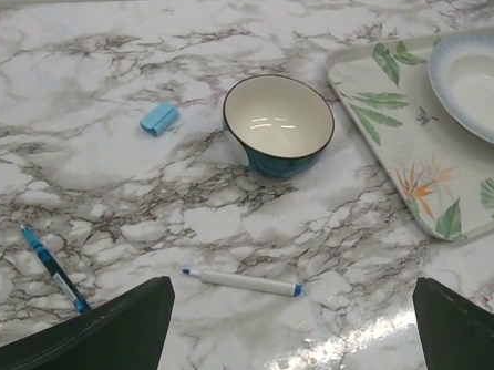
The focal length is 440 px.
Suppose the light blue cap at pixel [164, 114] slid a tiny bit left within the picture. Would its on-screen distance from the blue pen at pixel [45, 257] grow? no
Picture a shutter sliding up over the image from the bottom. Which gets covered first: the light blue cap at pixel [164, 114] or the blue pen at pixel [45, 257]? the blue pen
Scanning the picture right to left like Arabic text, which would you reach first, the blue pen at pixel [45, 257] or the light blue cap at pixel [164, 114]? the light blue cap
